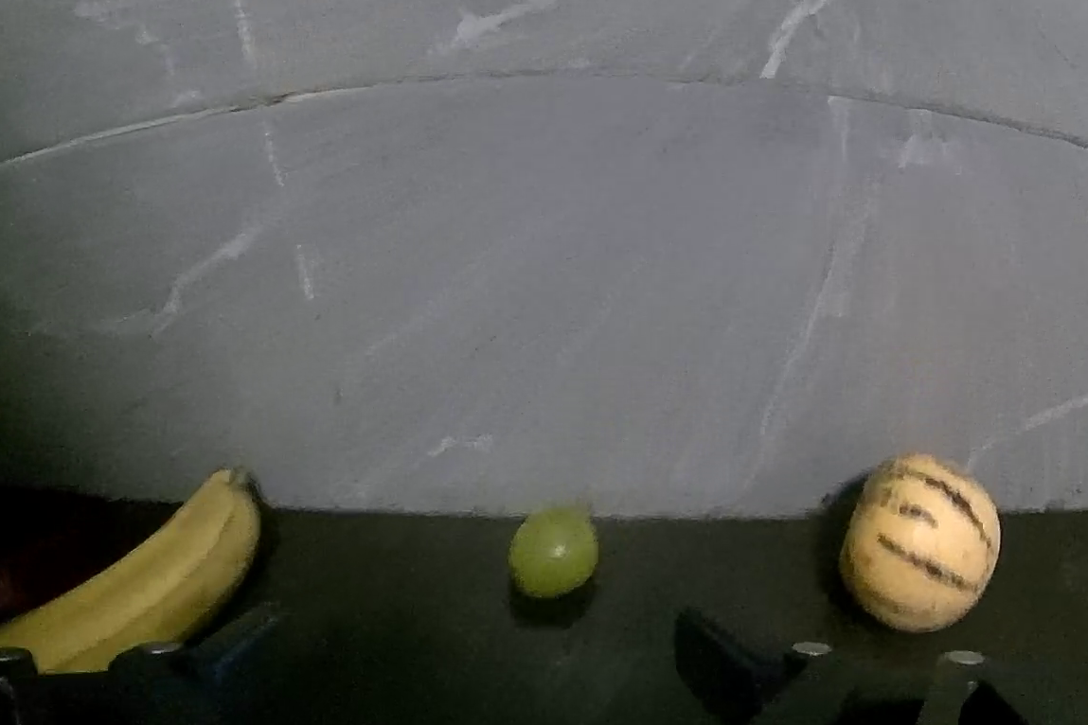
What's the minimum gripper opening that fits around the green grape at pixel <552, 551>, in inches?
1.1

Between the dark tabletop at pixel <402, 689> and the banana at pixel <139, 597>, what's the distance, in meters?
0.082

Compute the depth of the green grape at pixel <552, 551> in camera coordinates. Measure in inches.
8.2

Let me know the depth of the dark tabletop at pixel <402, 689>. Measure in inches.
7.8

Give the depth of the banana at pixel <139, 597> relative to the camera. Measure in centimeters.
18.7

